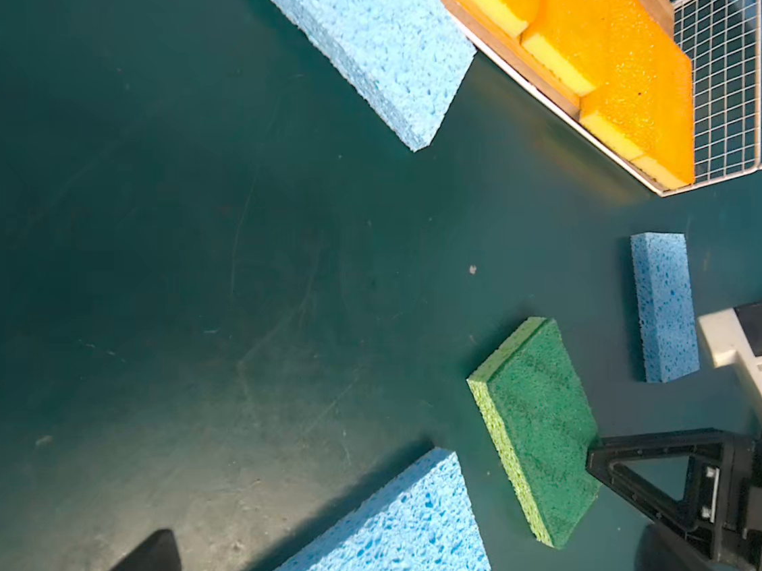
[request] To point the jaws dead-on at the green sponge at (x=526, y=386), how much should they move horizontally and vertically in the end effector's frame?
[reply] In gripper coordinates, pointing the fingers straight at the green sponge at (x=526, y=386) calls for a shift of 7cm right and 9cm down.
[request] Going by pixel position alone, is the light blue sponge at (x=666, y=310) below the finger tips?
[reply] No.
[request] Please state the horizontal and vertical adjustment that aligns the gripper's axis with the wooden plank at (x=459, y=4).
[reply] The planar move that aligns the end effector with the wooden plank at (x=459, y=4) is 3cm right and 10cm up.
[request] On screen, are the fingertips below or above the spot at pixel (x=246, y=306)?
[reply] In the image, the fingertips are below the spot at pixel (x=246, y=306).
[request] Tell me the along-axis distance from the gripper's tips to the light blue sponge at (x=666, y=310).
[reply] The light blue sponge at (x=666, y=310) lies ahead of the gripper tips, along the gripper axis, by 27cm.
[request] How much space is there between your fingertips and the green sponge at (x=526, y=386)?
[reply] The straight-line distance between the gripper tips and the green sponge at (x=526, y=386) is 18cm.
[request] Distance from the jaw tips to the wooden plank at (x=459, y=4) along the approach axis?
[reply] Looking down the gripper's axis, the fingertips are behind the wooden plank at (x=459, y=4) by 24cm.
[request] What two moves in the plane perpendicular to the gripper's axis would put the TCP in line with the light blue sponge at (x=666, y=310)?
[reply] The alignment correction needed for the light blue sponge at (x=666, y=310) in the tool frame is 22cm right and 11cm down.
